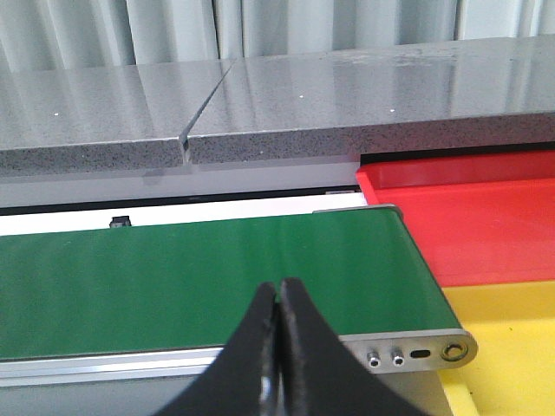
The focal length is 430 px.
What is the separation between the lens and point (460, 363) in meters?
0.251

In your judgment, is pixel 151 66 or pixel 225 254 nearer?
pixel 225 254

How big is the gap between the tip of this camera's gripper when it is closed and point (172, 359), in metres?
0.165

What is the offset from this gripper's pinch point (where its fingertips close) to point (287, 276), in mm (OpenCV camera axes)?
(6, 25, 189)

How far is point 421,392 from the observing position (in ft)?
0.865

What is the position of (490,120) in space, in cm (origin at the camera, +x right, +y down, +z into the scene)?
(25.3, -9.1, 50.6)

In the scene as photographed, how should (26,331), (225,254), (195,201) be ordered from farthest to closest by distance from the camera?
(195,201) → (225,254) → (26,331)

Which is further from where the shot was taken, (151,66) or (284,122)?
(151,66)

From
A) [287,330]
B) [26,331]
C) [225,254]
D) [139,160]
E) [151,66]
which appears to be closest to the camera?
[287,330]

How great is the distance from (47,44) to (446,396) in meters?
1.264

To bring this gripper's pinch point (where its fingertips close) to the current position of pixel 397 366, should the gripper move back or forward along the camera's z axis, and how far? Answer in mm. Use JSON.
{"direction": "forward", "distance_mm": 132}

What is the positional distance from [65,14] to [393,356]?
1152 mm

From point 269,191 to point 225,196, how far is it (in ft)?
0.198

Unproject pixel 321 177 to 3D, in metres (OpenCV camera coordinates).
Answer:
(0.061, -0.027, 0.562)

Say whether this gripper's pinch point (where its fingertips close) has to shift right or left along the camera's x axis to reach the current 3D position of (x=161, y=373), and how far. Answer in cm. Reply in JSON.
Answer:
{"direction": "left", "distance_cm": 7.1}

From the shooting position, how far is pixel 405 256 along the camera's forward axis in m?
0.315

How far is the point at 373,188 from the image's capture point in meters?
0.560

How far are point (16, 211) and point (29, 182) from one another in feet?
0.178

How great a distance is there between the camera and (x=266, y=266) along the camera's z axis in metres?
0.319

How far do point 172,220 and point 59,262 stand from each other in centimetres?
20.0

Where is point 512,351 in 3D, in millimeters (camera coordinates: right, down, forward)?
(172, 111, 312)

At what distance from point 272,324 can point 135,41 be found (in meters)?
1.132

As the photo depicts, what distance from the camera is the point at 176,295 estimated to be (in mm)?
297

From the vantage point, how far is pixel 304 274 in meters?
0.306

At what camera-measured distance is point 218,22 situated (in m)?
1.066

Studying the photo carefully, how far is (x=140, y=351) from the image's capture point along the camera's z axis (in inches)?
10.05

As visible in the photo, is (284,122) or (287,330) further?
(284,122)
